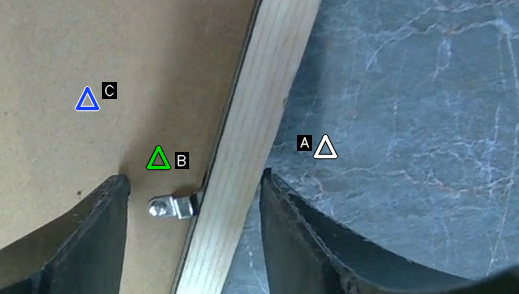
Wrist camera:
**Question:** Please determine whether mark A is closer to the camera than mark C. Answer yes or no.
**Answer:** no

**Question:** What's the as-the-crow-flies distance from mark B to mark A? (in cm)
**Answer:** 5.5 cm

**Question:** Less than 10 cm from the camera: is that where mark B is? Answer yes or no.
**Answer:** no

